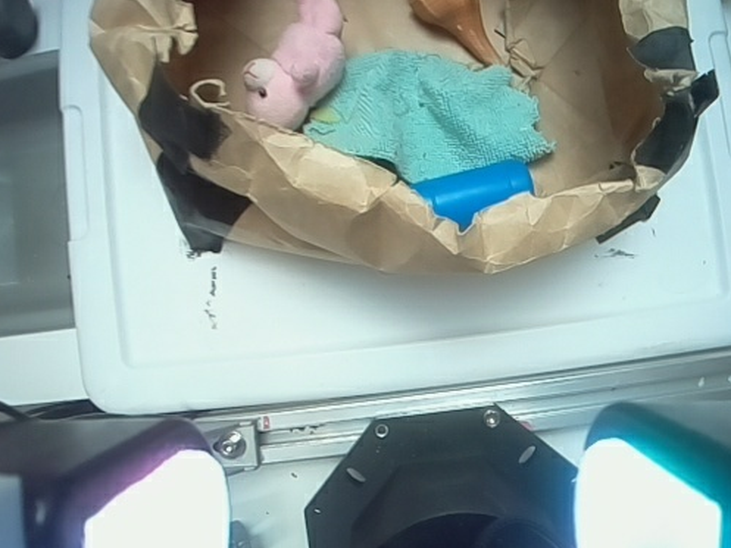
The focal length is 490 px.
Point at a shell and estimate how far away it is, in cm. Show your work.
Pixel: (449, 5)
Endpoints: (422, 23), (480, 3)
Size in the image = √((480 - 422)² + (23 - 3)²) = 61 px
Actual size ≈ 3.7 cm
Distance = focal length · actual size / size in the image = 490 · 3.7 / 61 = 29.7 cm
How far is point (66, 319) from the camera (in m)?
0.305
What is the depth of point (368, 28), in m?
0.299
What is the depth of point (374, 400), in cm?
29.1
